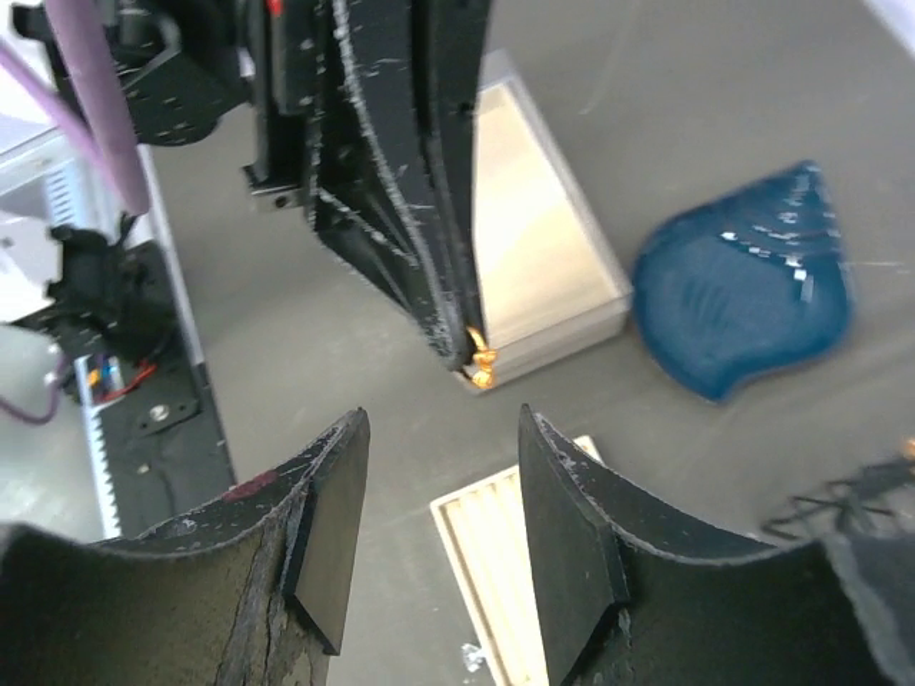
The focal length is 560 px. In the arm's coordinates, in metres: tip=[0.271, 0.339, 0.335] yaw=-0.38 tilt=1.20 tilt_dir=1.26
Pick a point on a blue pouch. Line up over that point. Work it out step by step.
Blue pouch: at (745, 279)
Spot straight below the gripper: (513, 495)
Offset right in the image ≈ 0.194 m
Offset up in the image ≈ 0.167 m
Image right, in the arm's axes = (cos(yaw), sin(yaw)) = (cos(-0.38), sin(-0.38)) = (0.929, -0.371)
Image up, in the arm's axes = (-sin(yaw), cos(yaw)) = (0.371, 0.929)
Move = offset right × image right + offset up × image up = 0.194 × (0.929, -0.371) + 0.167 × (0.371, 0.929) = (0.242, 0.083) m
Goal = tip + move = (0.271, 0.339) + (0.242, 0.083) = (0.513, 0.422) m
Distance to move = √(0.242² + 0.083²) = 0.256 m
Already lined up (within 0.02 m)? 0.256 ≥ 0.02, so no
